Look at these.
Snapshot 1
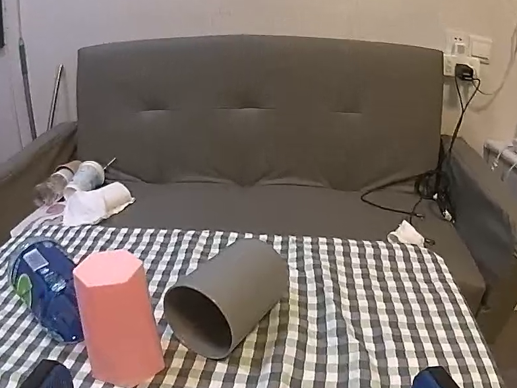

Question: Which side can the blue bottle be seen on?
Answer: left

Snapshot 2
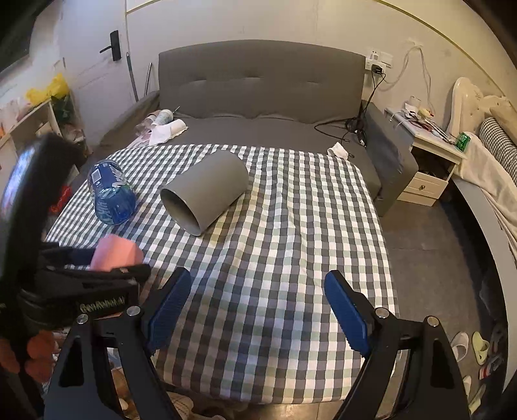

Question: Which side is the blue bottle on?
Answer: left

